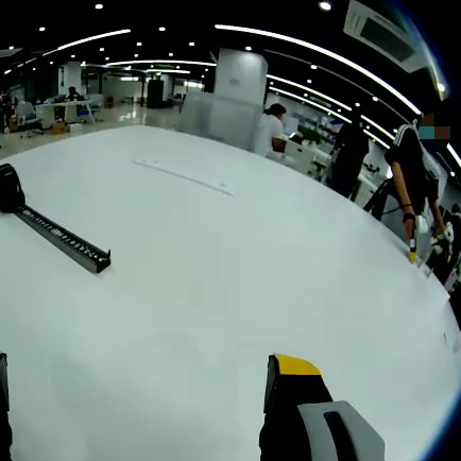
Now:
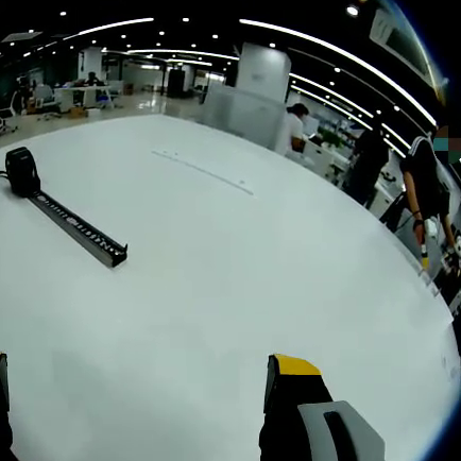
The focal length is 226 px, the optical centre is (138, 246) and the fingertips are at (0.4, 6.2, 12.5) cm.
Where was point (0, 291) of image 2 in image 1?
out of view
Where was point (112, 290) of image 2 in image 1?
[99, 297]
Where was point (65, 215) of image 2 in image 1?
[49, 226]
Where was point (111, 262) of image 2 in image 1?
[95, 269]
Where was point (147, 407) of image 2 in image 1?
[141, 409]
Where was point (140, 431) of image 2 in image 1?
[137, 434]
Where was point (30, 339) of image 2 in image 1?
[22, 347]
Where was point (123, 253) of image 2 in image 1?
[107, 259]
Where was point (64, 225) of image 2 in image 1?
[49, 237]
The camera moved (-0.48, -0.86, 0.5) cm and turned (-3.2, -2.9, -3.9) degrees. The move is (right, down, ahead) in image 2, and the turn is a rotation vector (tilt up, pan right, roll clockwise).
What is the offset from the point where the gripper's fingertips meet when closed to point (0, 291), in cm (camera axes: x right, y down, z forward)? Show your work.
In image 1: out of view, so can't triangulate
Depth ~ 22.8 cm
Right of the camera ~ -16.3 cm
Down from the camera ~ 5.3 cm
From the fingertips = (right, down, depth) - fingertips = (-16.3, 5.3, 22.8) - (0.4, 6.2, 12.5) = (-16.7, -0.9, 10.3) cm
Would closing now pinch that exact spot? no
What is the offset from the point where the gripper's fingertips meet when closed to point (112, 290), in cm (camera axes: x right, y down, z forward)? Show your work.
In image 1: (99, 297)
Lens distortion: too large to triangulate
Depth ~ 24.6 cm
Right of the camera = (x - centre x) * depth / focal length = (112 - 138) * 24.6 / 226 = -2.8 cm
Down from the camera = (y - centre y) * depth / focal length = (290 - 246) * 24.6 / 226 = 4.8 cm
From the fingertips = (right, down, depth) - fingertips = (-2.8, 4.8, 24.6) - (0.4, 6.2, 12.5) = (-3.2, -1.4, 12.1) cm
Would closing now pinch that exact spot? no
